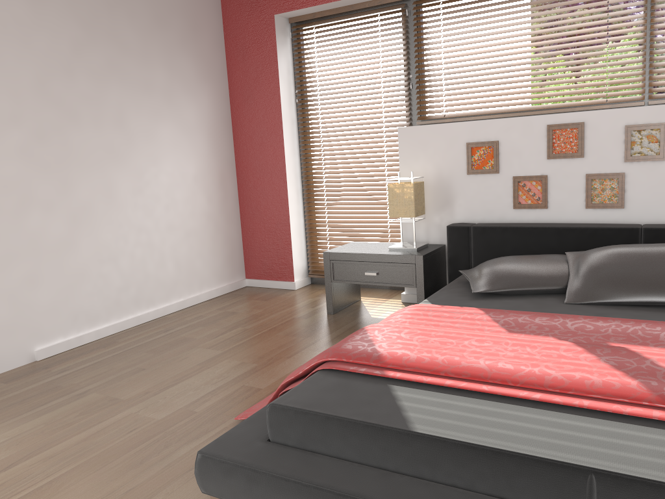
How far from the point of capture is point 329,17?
429 cm

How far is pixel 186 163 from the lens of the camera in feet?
13.9

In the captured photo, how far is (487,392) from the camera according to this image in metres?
1.71

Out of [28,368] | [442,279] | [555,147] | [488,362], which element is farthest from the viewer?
[442,279]

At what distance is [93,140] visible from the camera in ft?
11.7

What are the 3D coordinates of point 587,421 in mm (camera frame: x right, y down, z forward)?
(678, 457, 1532)

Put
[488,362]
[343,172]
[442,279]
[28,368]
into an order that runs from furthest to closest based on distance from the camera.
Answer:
[343,172], [442,279], [28,368], [488,362]

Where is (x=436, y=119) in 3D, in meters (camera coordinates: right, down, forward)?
(0.72, -0.90, 4.02)

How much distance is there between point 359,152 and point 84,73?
1934mm

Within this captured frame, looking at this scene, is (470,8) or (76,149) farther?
(470,8)

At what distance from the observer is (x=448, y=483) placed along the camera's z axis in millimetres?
1501

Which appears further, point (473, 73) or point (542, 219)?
point (473, 73)

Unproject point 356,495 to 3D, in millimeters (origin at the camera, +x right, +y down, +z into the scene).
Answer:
(61, 630, 1476)

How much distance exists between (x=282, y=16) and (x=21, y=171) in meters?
2.22

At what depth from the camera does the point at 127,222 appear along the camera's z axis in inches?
150

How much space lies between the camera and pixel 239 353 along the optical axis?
3178 mm

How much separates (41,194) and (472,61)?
282 cm

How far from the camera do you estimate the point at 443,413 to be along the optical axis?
64.2 inches

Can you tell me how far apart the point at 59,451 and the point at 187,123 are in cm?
266

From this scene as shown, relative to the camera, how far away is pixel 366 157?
4.30 meters

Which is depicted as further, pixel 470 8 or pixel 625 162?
pixel 470 8

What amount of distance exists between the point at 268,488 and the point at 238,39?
373 centimetres

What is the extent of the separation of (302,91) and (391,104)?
0.77 m
